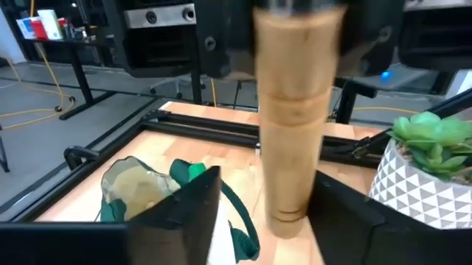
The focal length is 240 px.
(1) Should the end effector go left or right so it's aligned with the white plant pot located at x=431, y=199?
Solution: Right.
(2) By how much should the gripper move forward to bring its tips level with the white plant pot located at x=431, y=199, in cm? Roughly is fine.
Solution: 15 cm.
